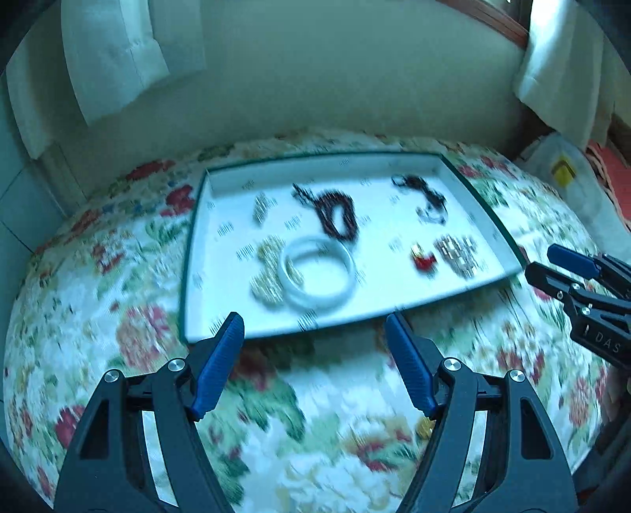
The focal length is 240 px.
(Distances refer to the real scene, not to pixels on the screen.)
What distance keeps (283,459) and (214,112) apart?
545 mm

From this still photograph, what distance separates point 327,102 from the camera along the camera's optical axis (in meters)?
0.442

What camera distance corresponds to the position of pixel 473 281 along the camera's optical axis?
21.3 centimetres

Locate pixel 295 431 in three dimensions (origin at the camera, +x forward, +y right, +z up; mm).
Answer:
(137, -14, -125)

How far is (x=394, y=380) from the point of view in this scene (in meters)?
0.161

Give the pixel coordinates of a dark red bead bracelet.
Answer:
(337, 217)

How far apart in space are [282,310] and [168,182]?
315 millimetres

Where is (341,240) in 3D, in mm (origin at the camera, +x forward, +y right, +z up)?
(235, 25, 13)

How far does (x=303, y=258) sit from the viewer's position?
0.746ft

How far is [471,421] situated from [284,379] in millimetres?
142

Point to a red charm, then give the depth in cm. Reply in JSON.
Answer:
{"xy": [423, 259], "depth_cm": 21.8}

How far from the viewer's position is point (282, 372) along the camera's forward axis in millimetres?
165

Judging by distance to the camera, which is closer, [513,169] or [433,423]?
[433,423]

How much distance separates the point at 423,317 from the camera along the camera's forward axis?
0.193 metres

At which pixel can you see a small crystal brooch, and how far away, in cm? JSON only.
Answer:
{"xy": [260, 207], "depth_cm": 26.8}

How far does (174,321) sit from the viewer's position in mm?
184

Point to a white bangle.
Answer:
(315,272)

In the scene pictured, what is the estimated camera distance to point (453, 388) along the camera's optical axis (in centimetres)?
5.9

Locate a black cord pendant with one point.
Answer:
(426, 195)

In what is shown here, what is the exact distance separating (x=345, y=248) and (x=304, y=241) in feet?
0.128

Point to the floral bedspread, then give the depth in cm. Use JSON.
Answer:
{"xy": [315, 414], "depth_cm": 14.6}

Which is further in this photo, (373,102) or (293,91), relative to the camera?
(373,102)

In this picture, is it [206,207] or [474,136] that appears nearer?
[206,207]
